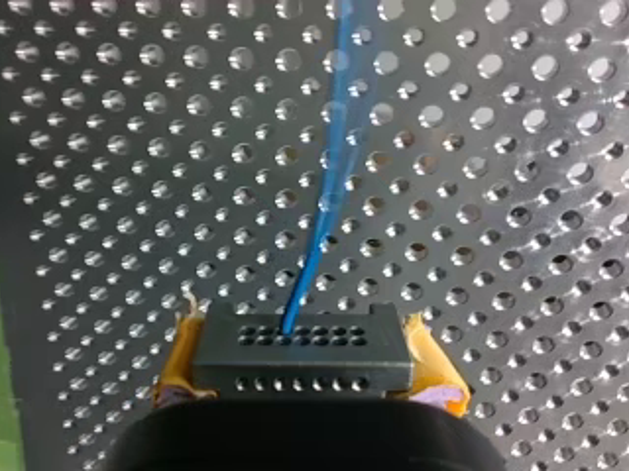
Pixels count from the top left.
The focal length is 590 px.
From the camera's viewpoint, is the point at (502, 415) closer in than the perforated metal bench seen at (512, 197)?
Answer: no
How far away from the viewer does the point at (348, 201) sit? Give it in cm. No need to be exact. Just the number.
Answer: 26
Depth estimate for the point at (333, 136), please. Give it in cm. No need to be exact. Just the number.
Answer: 25
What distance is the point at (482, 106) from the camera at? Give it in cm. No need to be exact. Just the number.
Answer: 24
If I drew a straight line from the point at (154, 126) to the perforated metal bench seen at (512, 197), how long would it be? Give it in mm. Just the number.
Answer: 159
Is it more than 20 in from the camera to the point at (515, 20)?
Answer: no
